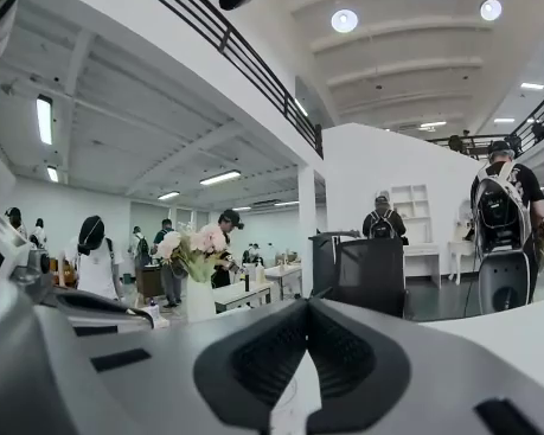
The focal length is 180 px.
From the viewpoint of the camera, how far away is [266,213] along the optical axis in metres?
8.084

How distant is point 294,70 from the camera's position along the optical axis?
12.133 feet

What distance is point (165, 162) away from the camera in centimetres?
353.0

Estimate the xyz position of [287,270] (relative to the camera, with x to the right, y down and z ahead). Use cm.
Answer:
(23.9, 88.5, 290.3)

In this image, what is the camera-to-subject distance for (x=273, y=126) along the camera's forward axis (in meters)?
2.325

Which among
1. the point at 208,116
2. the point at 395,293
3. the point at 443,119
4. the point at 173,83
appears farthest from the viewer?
the point at 443,119

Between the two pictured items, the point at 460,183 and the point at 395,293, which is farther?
the point at 460,183

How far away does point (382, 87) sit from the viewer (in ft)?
15.648

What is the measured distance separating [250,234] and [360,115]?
7324mm

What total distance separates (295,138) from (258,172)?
175.4cm

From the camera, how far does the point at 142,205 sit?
6.280 m

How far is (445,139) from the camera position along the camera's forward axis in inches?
146.08

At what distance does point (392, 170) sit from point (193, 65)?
12.402 feet

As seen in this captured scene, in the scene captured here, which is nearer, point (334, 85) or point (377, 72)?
point (377, 72)

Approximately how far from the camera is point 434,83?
3793mm

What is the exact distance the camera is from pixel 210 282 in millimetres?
470

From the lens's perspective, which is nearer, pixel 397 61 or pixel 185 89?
pixel 185 89

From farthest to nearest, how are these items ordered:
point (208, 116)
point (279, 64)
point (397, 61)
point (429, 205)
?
point (397, 61) → point (279, 64) → point (429, 205) → point (208, 116)

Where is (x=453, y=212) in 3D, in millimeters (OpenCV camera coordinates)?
(3526, -63, 2423)

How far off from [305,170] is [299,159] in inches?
14.04

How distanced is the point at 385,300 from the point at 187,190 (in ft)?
19.919

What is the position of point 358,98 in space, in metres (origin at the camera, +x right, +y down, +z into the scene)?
(3.199, -4.669, 5.605)

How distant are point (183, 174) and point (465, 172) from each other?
6.569 m
